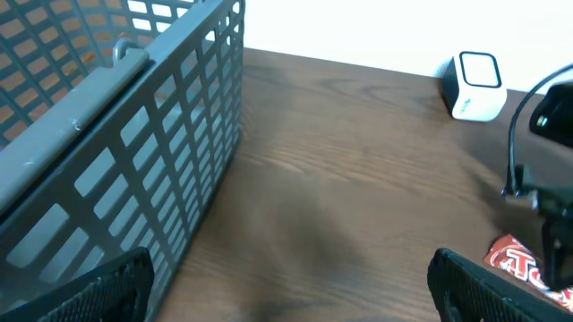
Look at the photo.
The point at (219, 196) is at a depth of 16.4in.
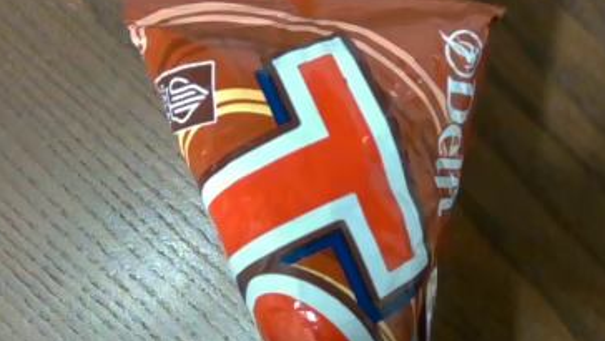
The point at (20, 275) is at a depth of 5.6in.
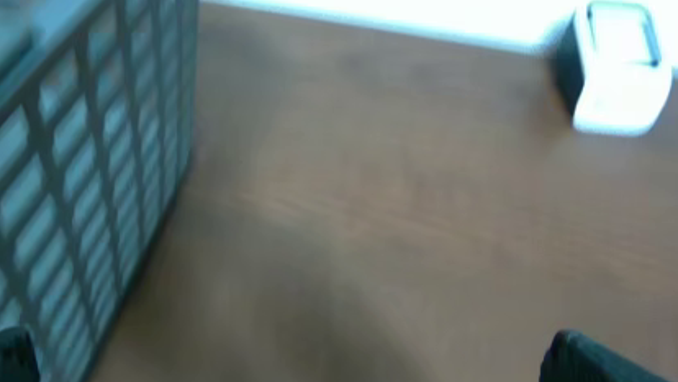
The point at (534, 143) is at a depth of 22.4in.
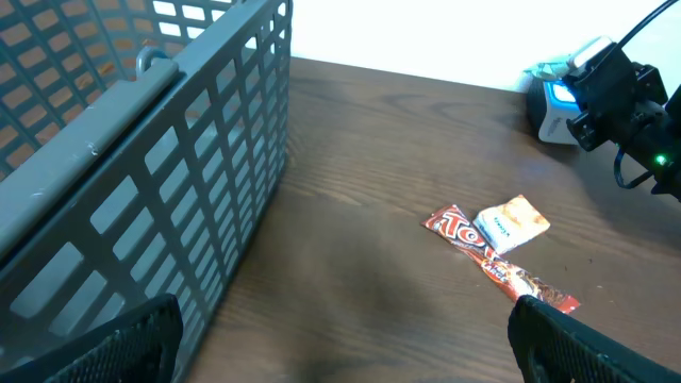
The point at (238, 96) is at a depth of 9.9in.
